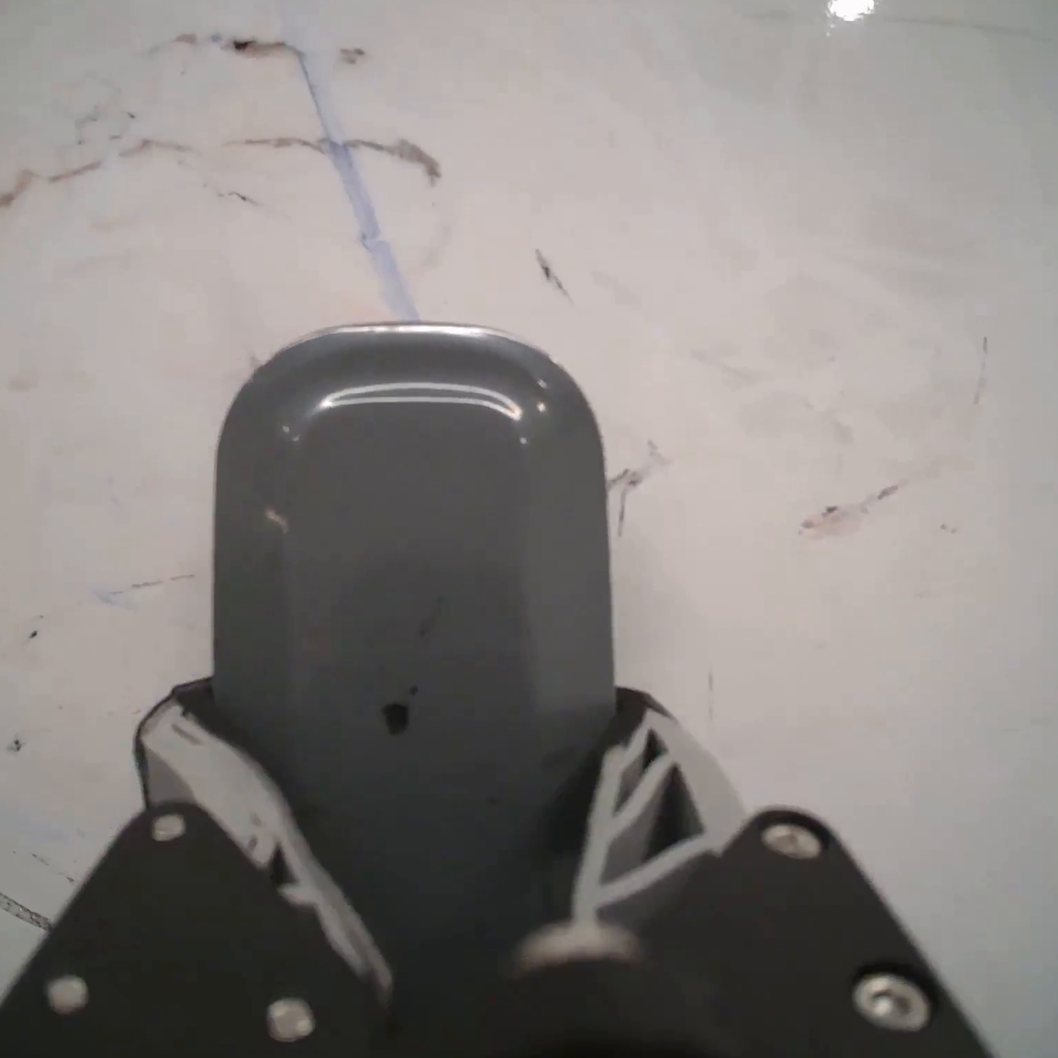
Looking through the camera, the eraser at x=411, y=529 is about 9 centimetres away.
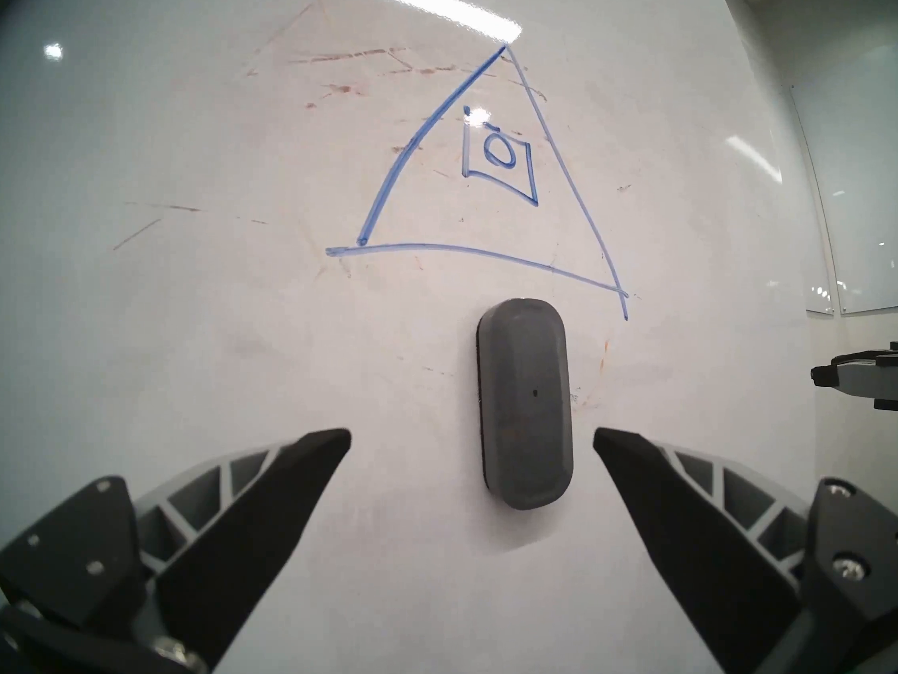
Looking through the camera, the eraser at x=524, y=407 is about 22 centimetres away.
